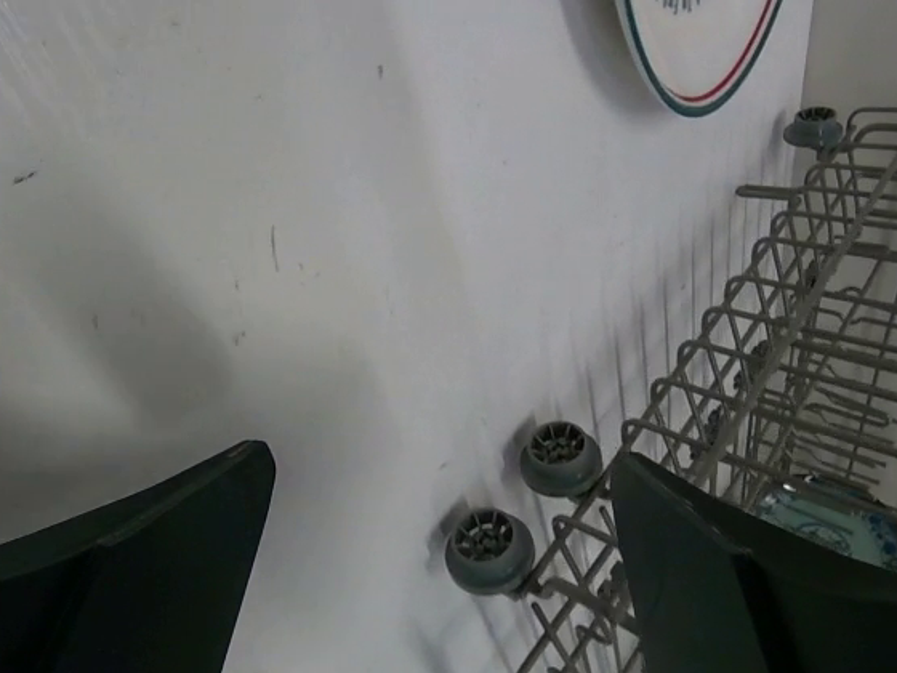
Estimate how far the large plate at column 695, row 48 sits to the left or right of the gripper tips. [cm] right 11.2 cm
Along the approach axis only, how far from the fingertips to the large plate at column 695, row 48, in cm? 22.4 cm
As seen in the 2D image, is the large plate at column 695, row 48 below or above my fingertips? above
